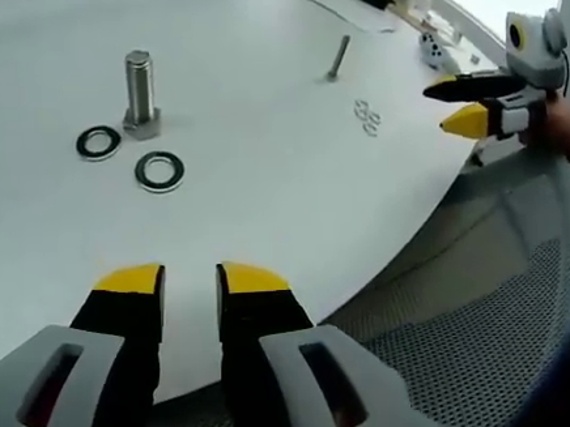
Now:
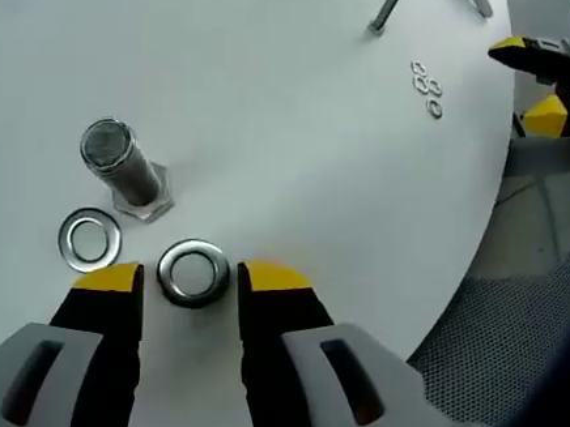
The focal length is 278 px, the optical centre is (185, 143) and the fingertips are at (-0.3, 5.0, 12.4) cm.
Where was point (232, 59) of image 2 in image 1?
[218, 77]
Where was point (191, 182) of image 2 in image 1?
[173, 126]
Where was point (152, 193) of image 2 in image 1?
[148, 118]
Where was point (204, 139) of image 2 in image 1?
[187, 108]
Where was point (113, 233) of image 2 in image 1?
[116, 142]
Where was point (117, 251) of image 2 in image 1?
[114, 151]
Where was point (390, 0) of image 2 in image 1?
[339, 53]
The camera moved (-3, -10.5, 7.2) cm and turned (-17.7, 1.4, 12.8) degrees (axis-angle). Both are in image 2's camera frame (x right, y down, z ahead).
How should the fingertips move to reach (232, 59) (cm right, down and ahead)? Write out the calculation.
In image 1: (218, 77)
Lens distortion: small
Corrected for the turn = (218, 77) rotated by (17.7, -1.4, -12.8) degrees = (187, -29)
Disparity in y = -29 - 59 = -88 px
Pixels from centre = -29 - 143 = -172 px
Depth = (focal length · move down - pixels from centre · move ahead) / disparity = (278 · (-10.5) - (-172) · 7.2) / (-88) = (-2919 - (-1238.4)) / (-88) = -1680.6 / (-88) = 19.1 cm
Right of the camera ≈ 3.3 cm
Down from the camera ≈ -6.1 cm
From the fingertips = (right, down, depth) - fingertips = (3.3, -6.1, 19.1) - (-0.3, 5.0, 12.4) = (3.6, -11.1, 6.7) cm
Between the fingers? no
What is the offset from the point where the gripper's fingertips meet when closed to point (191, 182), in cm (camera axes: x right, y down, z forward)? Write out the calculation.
In image 1: (173, 126)
Lens distortion: small
Corrected for the turn = (173, 126) rotated by (17.7, -1.4, -12.8) degrees = (151, 40)
Disparity in y = 40 - 182 = -142 px
Pixels from centre = 40 - 143 = -103 px
Depth = (focal length · move down - pixels from centre · move ahead) / disparity = (278 · (-10.5) - (-103) · 7.2) / (-142) = (-2919 - (-741.6)) / (-142) = -2177.4 / (-142) = 15.3 cm
Right of the camera = (x - centre x) · depth / focal length = (191 - 185) · 15.3 / 278 = 0.3 cm
Down from the camera = (y - centre y) · depth / focal length = (182 - 143) · 15.3 / 278 = 2.1 cm
From the fingertips = (right, down, depth) - fingertips = (0.3, 2.1, 15.3) - (-0.3, 5.0, 12.4) = (0.6, -2.9, 2.9) cm
Between the fingers? no
